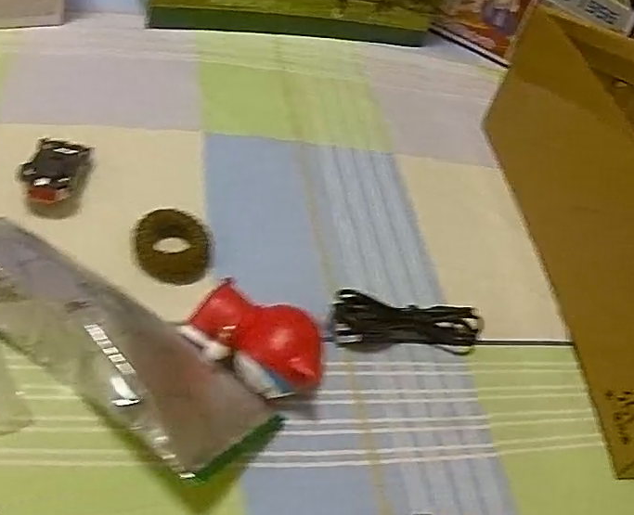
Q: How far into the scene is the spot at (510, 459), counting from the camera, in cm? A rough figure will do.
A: 36 centimeters
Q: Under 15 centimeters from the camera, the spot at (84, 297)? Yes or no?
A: no
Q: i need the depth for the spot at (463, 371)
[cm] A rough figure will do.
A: 39 centimeters
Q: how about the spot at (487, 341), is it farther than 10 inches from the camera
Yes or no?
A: yes
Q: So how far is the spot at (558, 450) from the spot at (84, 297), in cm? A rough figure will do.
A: 27 centimeters
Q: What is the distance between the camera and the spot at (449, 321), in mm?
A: 398 millimeters
